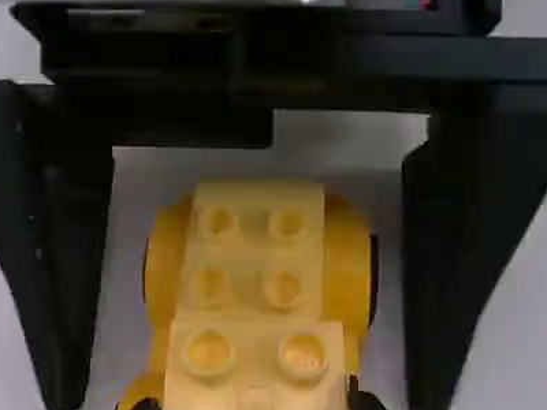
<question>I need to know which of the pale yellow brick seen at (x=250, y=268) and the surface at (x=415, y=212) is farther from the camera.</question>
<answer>surface at (x=415, y=212)</answer>
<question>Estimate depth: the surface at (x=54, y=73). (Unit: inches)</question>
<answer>4.8</answer>
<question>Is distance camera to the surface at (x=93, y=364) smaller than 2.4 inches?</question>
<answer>no</answer>
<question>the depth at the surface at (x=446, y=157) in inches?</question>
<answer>5.2</answer>
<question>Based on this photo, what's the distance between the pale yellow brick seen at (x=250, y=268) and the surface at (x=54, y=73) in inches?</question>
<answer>2.5</answer>
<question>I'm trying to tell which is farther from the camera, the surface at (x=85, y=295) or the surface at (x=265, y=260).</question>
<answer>surface at (x=85, y=295)</answer>
